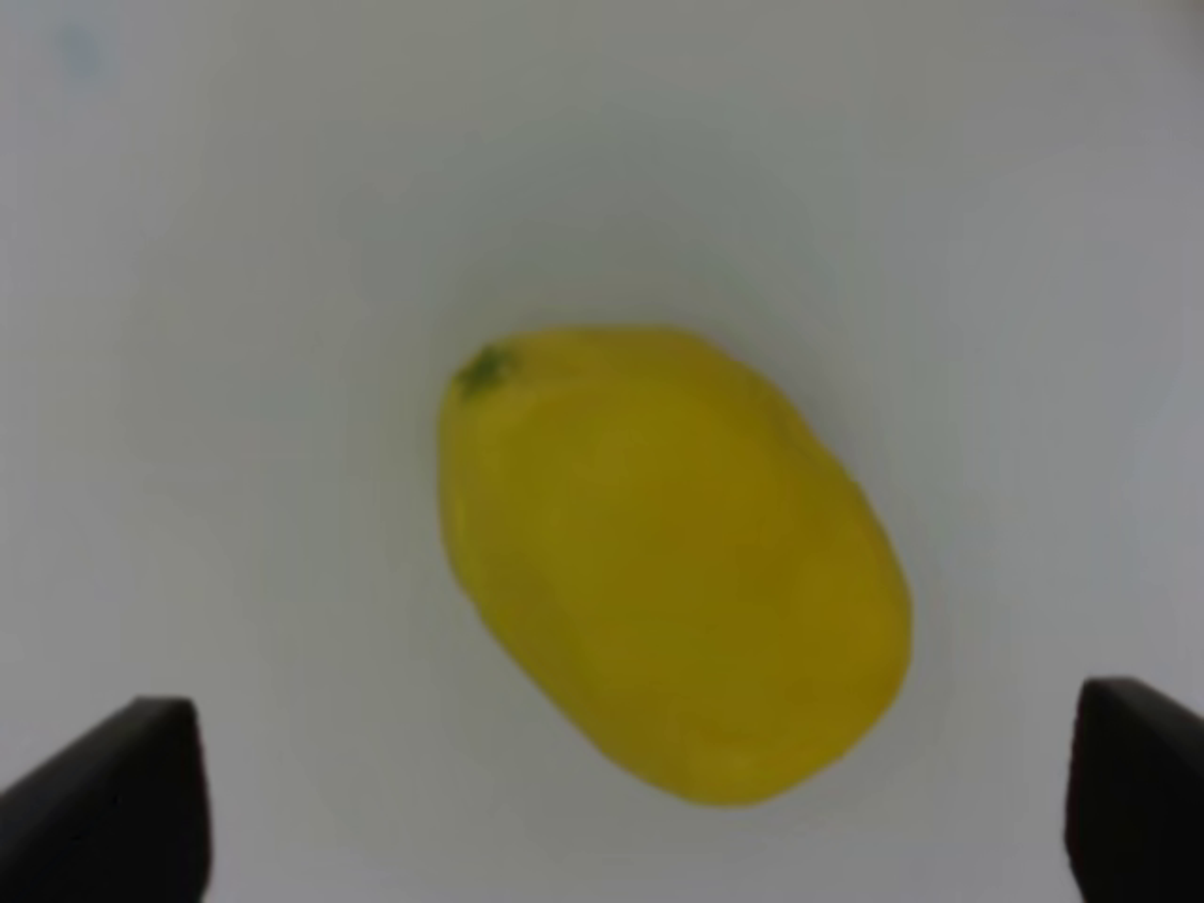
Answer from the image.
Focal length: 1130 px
Question: check: width of the yellow lemon at (659,537) < 100 millimetres?
Answer: Yes

Question: Need to know how long the yellow lemon at (659,537) is before moving on.
Answer: About 85 millimetres

Question: How far back from the lens is the yellow lemon at (659,537)?
Answer: About 164 millimetres

